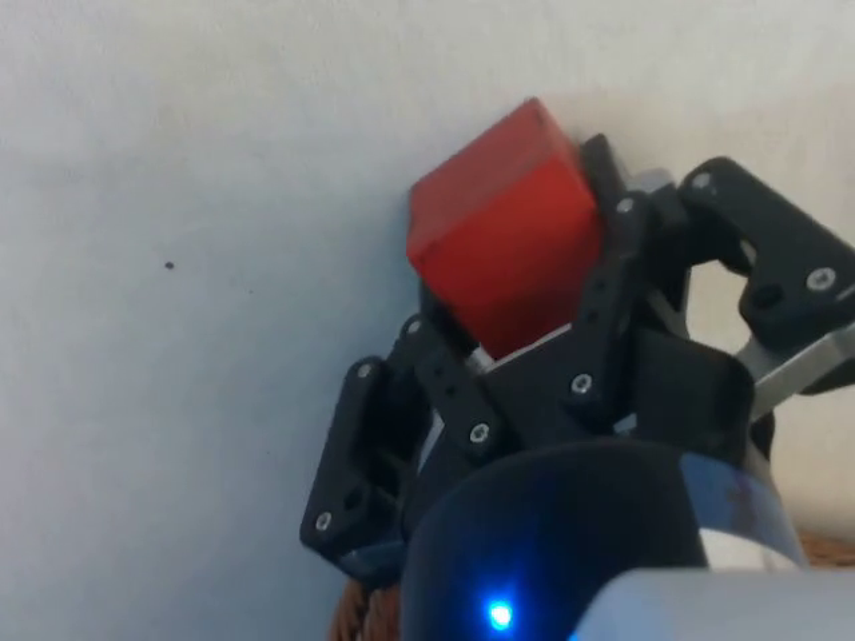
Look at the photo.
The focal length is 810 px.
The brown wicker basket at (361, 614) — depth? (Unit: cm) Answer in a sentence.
Its depth is about 27.7 centimeters.
